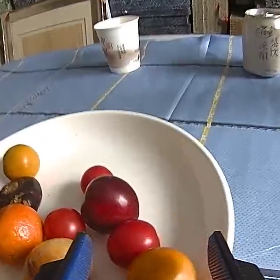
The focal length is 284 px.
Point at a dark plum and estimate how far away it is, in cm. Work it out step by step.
Pixel: (110, 203)
Edges: (83, 216), (133, 189)
Size in the image = sqrt((133 - 83)^2 + (216 - 189)^2) = 57 px
Actual size ≈ 3.9 cm
Distance from the camera = focal length * actual size / size in the image = 284 * 3.9 / 57 = 19.4 cm
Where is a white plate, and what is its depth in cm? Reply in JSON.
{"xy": [131, 129], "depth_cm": 26.2}
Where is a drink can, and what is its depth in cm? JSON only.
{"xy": [264, 42], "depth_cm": 33.2}
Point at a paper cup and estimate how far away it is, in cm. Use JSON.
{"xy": [119, 42], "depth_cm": 41.0}
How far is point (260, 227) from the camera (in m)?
0.194
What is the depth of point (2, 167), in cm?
26.4
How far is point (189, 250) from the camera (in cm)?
17.5
